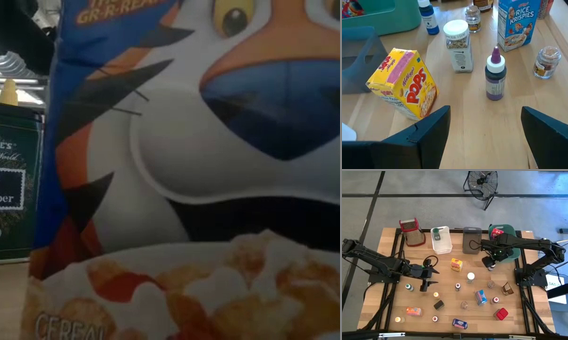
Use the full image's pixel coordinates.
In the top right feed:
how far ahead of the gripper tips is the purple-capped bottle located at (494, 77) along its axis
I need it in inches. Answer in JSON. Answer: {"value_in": 5.4}
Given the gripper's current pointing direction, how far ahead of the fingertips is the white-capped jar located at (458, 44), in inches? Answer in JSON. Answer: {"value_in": 7.7}
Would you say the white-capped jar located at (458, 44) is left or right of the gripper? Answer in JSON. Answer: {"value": "left"}
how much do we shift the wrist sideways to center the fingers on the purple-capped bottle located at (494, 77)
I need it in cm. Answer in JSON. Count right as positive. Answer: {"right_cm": 2.6}
